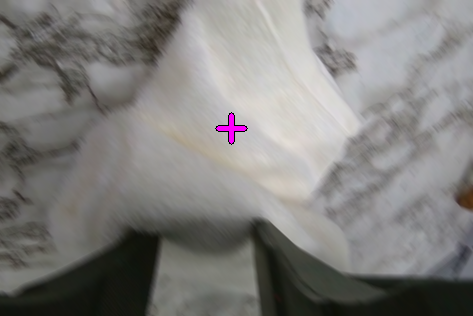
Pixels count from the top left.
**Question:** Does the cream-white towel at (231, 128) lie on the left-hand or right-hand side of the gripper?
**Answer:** right

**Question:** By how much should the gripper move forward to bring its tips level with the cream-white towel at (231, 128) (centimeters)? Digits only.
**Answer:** 3

